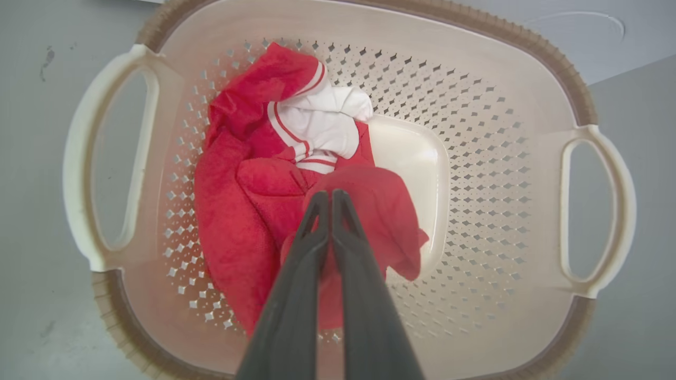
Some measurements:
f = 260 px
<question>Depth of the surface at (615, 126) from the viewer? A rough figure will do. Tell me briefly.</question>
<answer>Seen from the camera, the surface at (615, 126) lies at a depth of 14 in.</answer>
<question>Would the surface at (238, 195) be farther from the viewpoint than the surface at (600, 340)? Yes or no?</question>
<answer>no</answer>
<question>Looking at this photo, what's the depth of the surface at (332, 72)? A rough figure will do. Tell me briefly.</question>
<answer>The surface at (332, 72) has a depth from the camera of 10 in.</answer>
